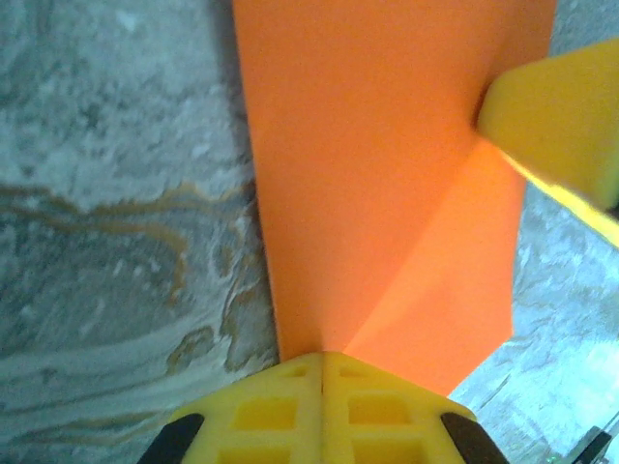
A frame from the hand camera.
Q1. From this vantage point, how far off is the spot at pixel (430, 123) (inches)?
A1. Around 3 in.

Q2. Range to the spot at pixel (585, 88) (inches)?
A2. Around 3 in.

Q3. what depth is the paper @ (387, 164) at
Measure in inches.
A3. Around 3 in.

